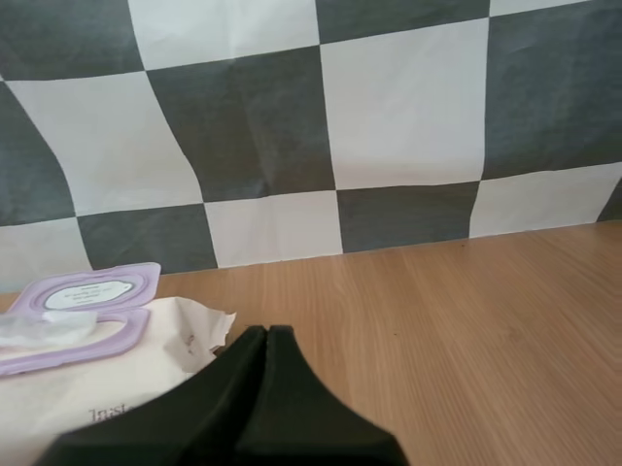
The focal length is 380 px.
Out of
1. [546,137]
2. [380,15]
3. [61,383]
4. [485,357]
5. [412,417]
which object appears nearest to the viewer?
[61,383]

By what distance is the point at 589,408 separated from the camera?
0.821 ft

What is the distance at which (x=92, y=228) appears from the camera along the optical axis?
0.454 meters

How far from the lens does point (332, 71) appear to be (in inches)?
13.66

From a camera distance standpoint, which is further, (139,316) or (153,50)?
(153,50)

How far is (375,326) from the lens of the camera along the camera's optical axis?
1.137 ft

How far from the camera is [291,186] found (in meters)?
0.429

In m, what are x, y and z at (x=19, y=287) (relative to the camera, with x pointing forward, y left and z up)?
(0.481, 0.379, -0.066)

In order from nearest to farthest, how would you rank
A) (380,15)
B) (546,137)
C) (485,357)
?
(485,357)
(380,15)
(546,137)

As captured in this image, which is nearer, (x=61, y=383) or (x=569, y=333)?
(x=61, y=383)

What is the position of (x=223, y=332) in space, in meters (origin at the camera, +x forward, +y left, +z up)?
(0.312, 0.075, -0.080)

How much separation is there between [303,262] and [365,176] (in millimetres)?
130

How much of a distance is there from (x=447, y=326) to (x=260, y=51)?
29.6 cm

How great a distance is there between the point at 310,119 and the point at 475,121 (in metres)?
0.168

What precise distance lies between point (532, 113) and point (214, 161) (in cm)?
33.3

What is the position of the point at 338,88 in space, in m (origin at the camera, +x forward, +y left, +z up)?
(0.356, -0.024, 0.141)

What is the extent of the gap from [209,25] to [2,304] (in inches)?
16.19

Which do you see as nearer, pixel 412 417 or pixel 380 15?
pixel 412 417

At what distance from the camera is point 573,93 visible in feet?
1.209

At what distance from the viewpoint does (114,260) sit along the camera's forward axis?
0.469m

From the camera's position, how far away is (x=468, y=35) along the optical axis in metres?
0.346

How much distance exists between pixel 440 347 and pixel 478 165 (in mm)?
204

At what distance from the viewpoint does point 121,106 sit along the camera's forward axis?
367mm
